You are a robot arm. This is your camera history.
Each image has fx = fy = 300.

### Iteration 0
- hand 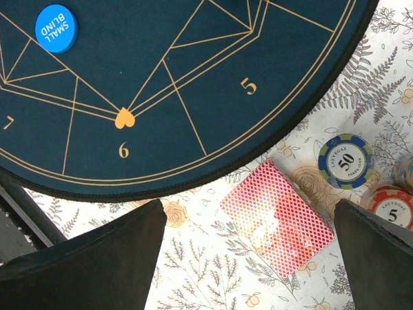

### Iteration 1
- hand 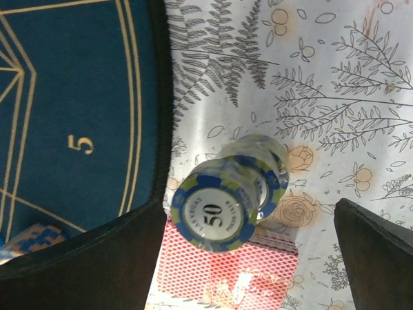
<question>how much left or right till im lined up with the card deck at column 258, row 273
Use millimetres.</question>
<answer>7mm right</answer>
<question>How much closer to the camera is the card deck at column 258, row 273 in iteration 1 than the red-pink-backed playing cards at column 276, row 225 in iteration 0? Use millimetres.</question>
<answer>69mm</answer>
